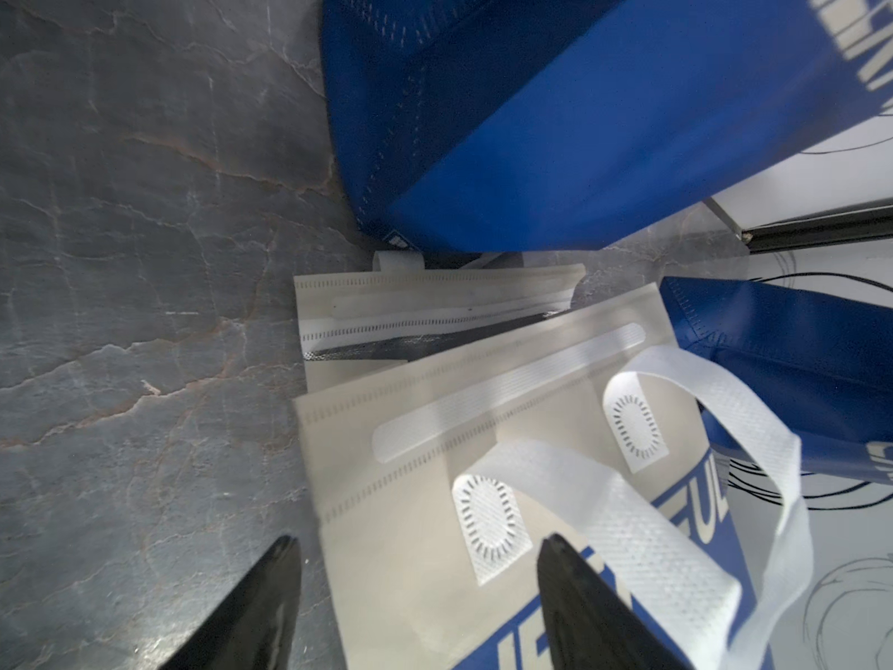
**With respect to the gripper, is the bag near (850,366) located on the left or on the right?**
right

**What's the forward offset of the bag near (850,366) from the fingertips along the tool axis (inches)? Digits only.**
6.4

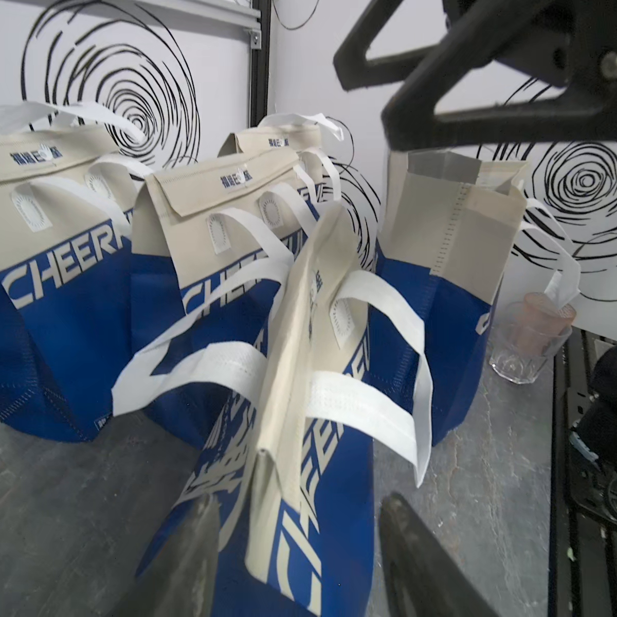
**With respect to the gripper, is the bag near (18,221) located on the left or on the right?**
left

**What's the forward offset of the white handle strap near (347,401) from the fingertips along the tool axis (inches)? Digits only.**
2.5

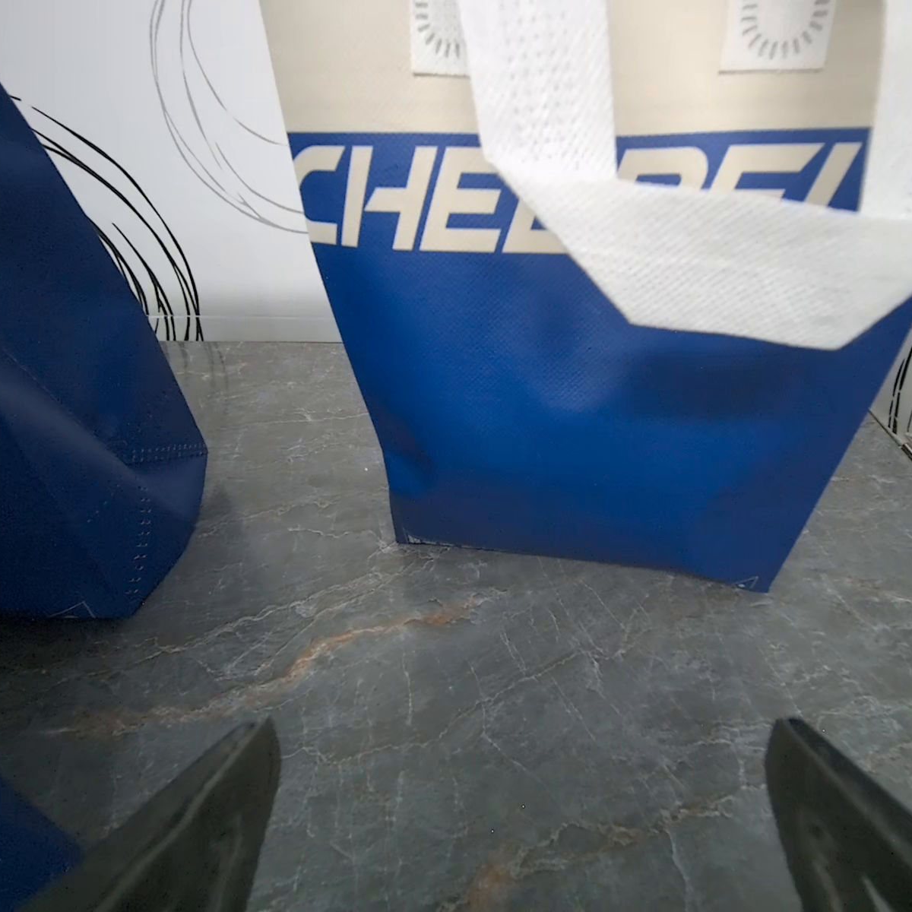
**With respect to the gripper, is the white strap handle located on the left or on the right?**
right

**What's the forward offset of the bag near (7,454) from the fingertips along the tool axis (inches)? Digits only.**
3.7

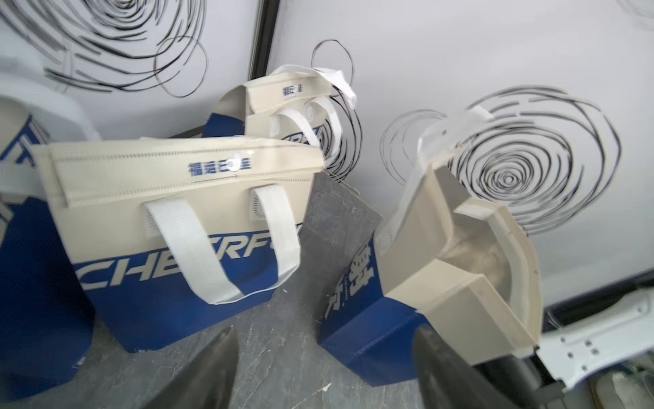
**With respect to the gripper, is the takeout bag near (178,217) located on the left or on the right?**
left

**What's the forward offset of the takeout bag near (178,217) from the fingertips along the tool axis (inches)? Digits only.**
3.4

